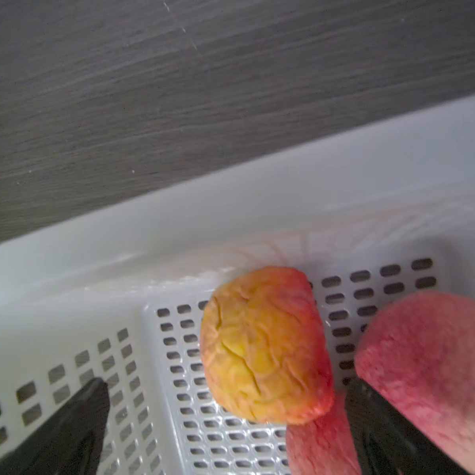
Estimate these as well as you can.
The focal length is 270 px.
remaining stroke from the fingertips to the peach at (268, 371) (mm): 9
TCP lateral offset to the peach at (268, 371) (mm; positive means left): -12
